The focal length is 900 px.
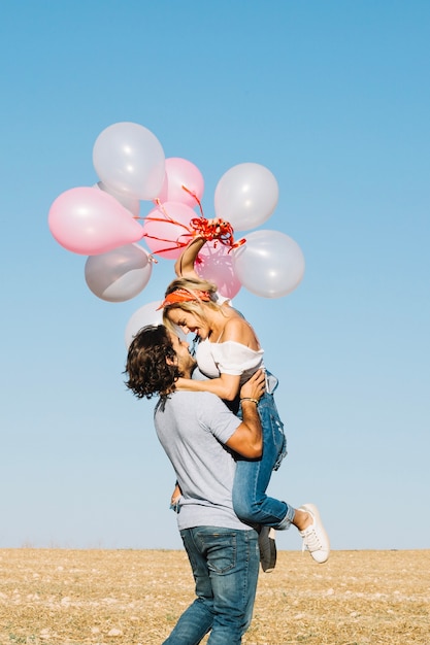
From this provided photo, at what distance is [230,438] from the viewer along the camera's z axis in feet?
15.3

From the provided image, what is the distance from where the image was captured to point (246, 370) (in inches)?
203

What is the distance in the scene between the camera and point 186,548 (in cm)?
497

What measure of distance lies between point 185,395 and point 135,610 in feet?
20.7

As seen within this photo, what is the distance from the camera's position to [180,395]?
4.75 m

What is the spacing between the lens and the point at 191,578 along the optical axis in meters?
13.9

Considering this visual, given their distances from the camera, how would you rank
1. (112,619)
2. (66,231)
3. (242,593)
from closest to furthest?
(242,593)
(66,231)
(112,619)

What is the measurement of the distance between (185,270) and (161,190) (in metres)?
1.13

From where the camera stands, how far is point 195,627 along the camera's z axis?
4.94m

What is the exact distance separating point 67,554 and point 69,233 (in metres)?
12.5

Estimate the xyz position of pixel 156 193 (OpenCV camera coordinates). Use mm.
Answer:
(-478, -1053, 7344)

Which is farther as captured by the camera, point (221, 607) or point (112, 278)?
point (112, 278)

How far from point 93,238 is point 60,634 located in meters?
4.36

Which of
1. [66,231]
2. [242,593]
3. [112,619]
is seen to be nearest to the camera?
[242,593]

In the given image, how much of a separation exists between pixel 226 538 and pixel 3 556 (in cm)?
1391

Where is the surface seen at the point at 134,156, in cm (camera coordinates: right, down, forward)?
(-63, -131, 711)

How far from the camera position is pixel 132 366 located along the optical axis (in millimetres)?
4793

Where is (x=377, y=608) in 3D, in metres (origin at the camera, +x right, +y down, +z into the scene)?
(1.93, 3.40, 10.71)

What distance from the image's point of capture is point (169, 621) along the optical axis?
31.4 ft

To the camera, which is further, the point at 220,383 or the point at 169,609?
the point at 169,609

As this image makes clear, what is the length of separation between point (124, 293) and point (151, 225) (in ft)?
1.91

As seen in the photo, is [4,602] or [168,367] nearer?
[168,367]

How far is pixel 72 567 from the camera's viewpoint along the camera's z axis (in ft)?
50.8
